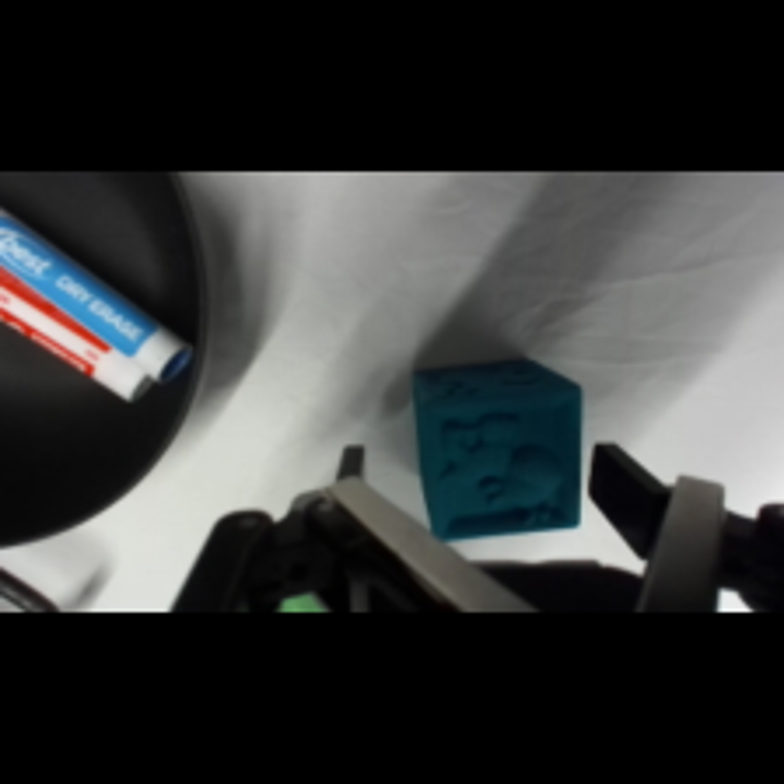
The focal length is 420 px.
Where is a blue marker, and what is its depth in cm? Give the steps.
Pixel: (29, 257)
Opposite edges: (72, 318), (99, 281)
Size in the image = √((99 - 72)² + (318 - 281)²) = 46 px
True size ≈ 1.7 cm
Depth = focal length · true size / size in the image = 420 · 1.7 / 46 = 15.5 cm
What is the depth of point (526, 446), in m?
0.15
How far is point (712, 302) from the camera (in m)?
0.19
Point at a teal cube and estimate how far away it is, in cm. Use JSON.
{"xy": [498, 446], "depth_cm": 15.0}
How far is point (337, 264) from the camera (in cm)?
17.9
